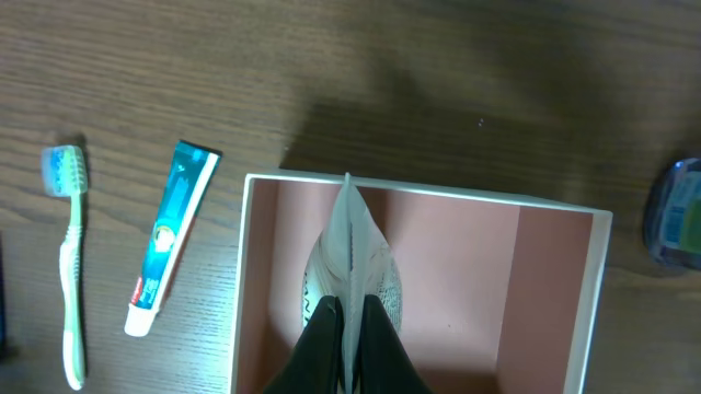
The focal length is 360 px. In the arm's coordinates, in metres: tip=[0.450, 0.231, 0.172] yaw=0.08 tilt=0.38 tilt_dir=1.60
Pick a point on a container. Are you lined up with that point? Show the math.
Container: pixel (500, 253)
Where the gripper would land: (346, 325)
Offset right in the picture ≈ 0.123 m
Offset up in the picture ≈ -0.019 m (measured parallel to the ground, though from here the point appears above the landing spot)
Picture right, in the arm's axes = (cos(yaw), sin(yaw)) = (cos(0.08), sin(0.08)) = (0.997, 0.080)
Picture up, in the arm's axes = (-sin(yaw), cos(yaw)) = (-0.080, 0.997)
Move = offset right · picture right + offset up · picture up = 0.123 · (0.997, 0.080) + (-0.019) · (-0.080, 0.997) = (0.124, -0.009) m
Target = tip + move = (0.450, 0.231) + (0.124, -0.009) = (0.574, 0.222) m
Length of the move = √(0.124² + (-0.009)²) = 0.124 m
Lined up (within 0.02 m)? 0.124 ≥ 0.02, so no
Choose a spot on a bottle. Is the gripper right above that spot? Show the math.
Bottle: pixel (673, 211)
Where the gripper would land: (346, 325)
Offset right in the picture ≈ 0.240 m
Offset up in the picture ≈ 0.017 m
Picture right, in the arm's axes = (cos(yaw), sin(yaw)) = (cos(0.08), sin(0.08)) = (0.997, 0.080)
Picture up, in the arm's axes = (-sin(yaw), cos(yaw)) = (-0.080, 0.997)
Move = offset right · picture right + offset up · picture up = 0.240 · (0.997, 0.080) + 0.017 · (-0.080, 0.997) = (0.238, 0.036) m
Target = tip + move = (0.450, 0.231) + (0.238, 0.036) = (0.688, 0.267) m
Length of the move = √(0.238² + 0.036²) = 0.241 m
Lined up (within 0.02 m)? 0.241 ≥ 0.02, so no
